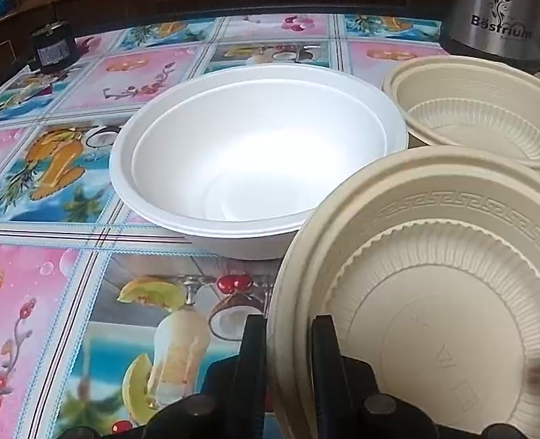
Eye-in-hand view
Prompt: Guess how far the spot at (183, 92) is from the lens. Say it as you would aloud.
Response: twenty-four centimetres

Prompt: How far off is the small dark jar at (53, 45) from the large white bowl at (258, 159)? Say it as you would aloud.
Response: thirty-six centimetres

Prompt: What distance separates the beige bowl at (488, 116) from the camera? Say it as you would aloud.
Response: twenty-eight centimetres

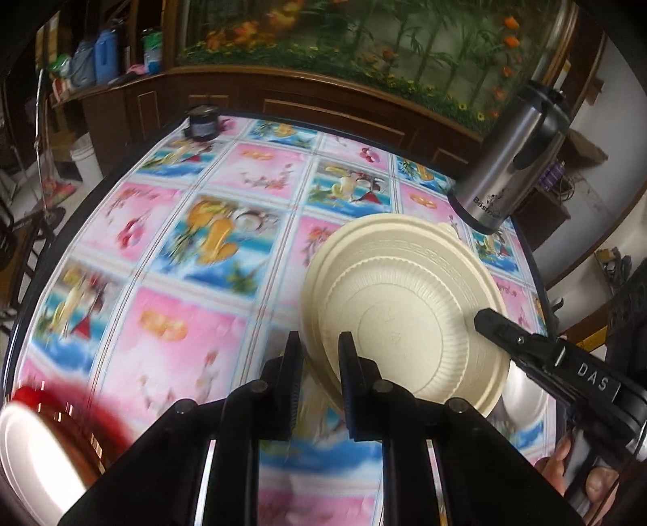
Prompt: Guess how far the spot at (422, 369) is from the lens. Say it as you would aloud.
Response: sixteen centimetres

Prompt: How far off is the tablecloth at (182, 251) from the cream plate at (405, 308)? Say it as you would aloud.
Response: twenty-three centimetres

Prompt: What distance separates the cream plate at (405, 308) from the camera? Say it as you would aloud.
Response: eighteen centimetres

